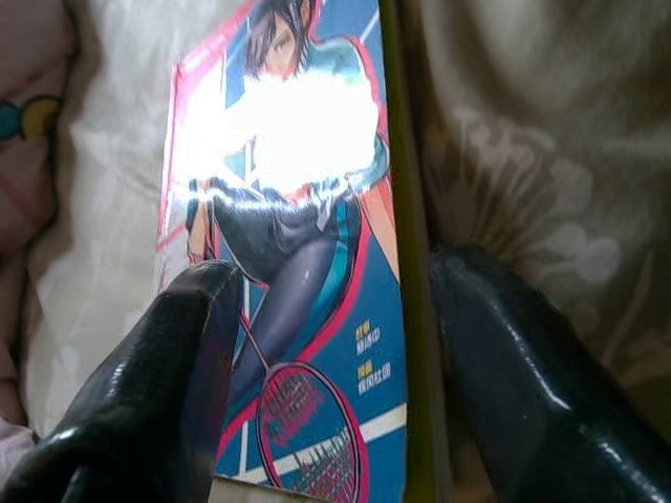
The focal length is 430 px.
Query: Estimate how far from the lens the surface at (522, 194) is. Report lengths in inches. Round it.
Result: 4in
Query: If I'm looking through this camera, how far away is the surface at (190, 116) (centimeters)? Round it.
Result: 23cm
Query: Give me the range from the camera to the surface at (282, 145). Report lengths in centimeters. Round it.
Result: 17cm
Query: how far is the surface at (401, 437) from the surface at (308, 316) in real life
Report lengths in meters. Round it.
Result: 0.05m
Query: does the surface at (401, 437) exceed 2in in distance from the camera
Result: yes
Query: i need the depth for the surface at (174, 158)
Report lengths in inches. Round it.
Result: 9in
